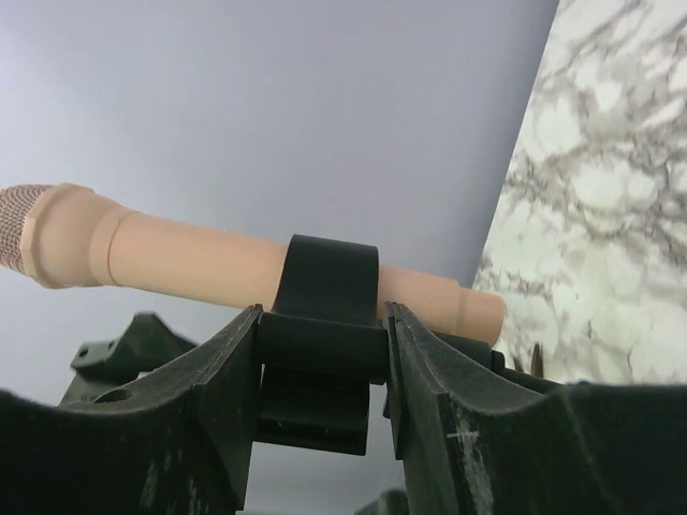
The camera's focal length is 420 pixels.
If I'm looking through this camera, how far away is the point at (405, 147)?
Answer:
Roughly 25.2 in.
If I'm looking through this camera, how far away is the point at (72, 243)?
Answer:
Roughly 7.0 in.
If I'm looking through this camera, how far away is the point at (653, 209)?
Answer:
Roughly 13.8 in.
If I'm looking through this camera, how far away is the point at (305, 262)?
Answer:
Roughly 6.7 in.
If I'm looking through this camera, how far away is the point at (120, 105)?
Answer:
Roughly 23.0 in.
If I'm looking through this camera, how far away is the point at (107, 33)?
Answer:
Roughly 22.2 in.
